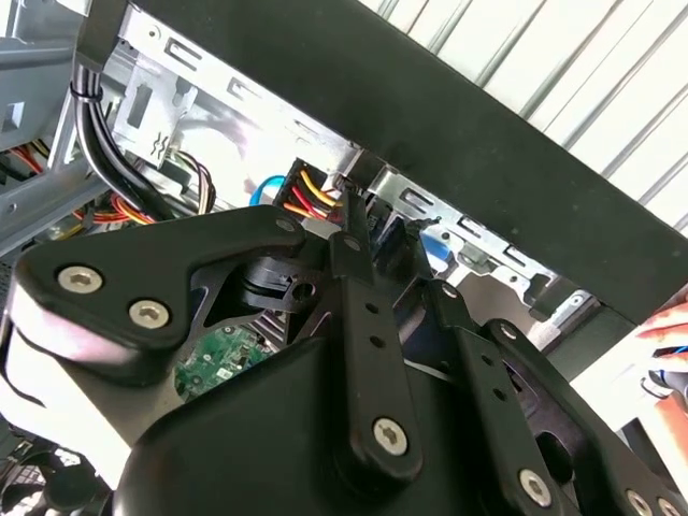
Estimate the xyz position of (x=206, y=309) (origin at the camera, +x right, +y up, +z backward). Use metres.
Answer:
(-0.029, -0.012, -0.092)

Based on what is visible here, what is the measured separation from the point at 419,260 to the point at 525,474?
0.252 ft

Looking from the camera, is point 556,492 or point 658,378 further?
point 658,378

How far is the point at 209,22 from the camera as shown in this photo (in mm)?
127

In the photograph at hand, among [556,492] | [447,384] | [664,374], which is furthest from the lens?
[664,374]

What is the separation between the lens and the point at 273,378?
7.1cm

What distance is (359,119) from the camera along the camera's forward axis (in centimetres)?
13.7

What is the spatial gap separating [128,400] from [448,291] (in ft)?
0.28

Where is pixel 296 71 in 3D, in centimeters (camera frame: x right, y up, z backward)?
(-1.4, 5.7, -13.2)

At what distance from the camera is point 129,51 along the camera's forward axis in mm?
277

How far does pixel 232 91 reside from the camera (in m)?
0.14

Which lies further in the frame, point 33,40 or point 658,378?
point 658,378

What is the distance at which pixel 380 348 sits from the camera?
80 mm

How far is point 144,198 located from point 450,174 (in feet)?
0.57

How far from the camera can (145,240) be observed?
0.08 m

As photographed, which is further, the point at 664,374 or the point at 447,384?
the point at 664,374

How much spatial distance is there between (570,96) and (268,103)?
24.2 cm

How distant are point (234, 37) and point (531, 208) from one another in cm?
11.2

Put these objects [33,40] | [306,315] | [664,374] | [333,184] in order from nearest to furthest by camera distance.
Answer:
1. [306,315]
2. [333,184]
3. [33,40]
4. [664,374]

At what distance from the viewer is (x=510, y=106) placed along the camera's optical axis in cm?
29.3

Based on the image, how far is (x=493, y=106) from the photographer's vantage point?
133mm

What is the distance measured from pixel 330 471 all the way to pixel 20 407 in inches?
2.28

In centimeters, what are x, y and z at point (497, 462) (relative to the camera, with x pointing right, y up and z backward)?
(2.5, -3.3, -6.7)
